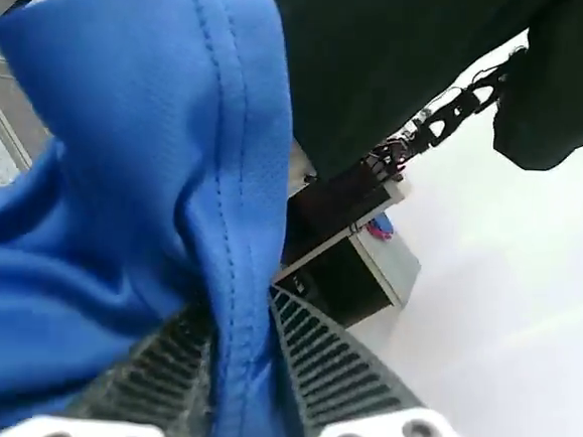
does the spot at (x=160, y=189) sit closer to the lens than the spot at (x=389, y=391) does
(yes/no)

no

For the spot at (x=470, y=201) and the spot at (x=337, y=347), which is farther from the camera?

It's the spot at (x=470, y=201).

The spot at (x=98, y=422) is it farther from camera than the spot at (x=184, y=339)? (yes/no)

no

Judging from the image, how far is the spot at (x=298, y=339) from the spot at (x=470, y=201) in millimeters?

~1388 mm

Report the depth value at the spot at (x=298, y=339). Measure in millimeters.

Roughly 103 mm from the viewpoint.

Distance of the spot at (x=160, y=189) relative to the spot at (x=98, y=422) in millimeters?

roughly 53 mm

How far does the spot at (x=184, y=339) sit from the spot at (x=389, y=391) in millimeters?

45 mm or so.

